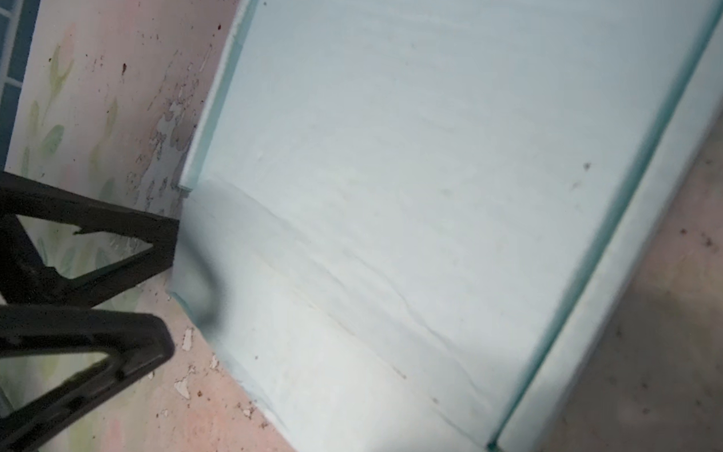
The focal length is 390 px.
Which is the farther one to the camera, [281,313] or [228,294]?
[228,294]

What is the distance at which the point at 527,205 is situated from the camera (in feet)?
0.252

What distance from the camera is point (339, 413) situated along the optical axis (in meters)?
0.101

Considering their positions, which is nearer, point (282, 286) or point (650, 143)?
point (650, 143)

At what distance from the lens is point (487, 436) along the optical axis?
0.072 meters

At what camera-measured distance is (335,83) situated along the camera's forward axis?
0.410ft

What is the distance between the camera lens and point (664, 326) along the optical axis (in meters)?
0.086

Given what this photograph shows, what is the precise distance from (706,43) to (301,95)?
0.349 feet

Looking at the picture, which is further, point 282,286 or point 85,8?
point 85,8

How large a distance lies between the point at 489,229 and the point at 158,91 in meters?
0.284

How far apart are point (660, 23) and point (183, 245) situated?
164 mm

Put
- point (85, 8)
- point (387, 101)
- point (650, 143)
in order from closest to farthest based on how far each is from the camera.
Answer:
point (650, 143), point (387, 101), point (85, 8)

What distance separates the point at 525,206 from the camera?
0.077m

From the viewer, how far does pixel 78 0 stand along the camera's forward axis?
0.435m

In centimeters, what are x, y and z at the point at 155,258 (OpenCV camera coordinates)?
(-9.0, 1.6, 19.9)

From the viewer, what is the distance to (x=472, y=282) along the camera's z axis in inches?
3.21

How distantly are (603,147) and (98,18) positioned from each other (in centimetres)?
43.6

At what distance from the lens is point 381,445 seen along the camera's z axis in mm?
90

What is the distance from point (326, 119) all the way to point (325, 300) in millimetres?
50

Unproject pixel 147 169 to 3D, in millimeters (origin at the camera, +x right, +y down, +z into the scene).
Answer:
(-134, -30, 296)

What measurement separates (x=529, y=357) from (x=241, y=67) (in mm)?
140

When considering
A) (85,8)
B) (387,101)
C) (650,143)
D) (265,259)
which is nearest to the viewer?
(650,143)

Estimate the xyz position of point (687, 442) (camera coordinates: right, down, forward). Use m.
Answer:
(0.081, 0.050, 0.077)
